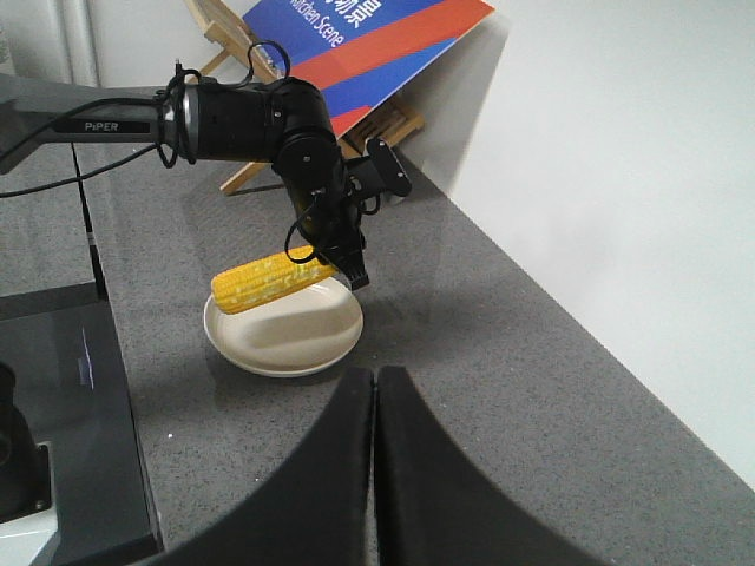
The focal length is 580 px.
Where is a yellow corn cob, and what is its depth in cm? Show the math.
Pixel: (271, 277)
Endpoints: (213, 298), (318, 261)
Size in pixels = sqrt((318 - 213)^2 + (298 - 261)^2) = 111 px
Real size: about 12.2 cm
Distance = focal length * real size / size in pixels = 580 * 12.2 / 111 = 63.7 cm
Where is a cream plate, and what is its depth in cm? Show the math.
Pixel: (297, 335)
Endpoints: (211, 342), (362, 320)
Size in pixels = sqrt((362 - 211)^2 + (342 - 320)^2) = 153 px
Real size: about 18.3 cm
Distance = focal length * real size / size in pixels = 580 * 18.3 / 153 = 69.4 cm
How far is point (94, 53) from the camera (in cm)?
114.5
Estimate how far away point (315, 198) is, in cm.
50.5
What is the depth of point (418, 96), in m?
1.066
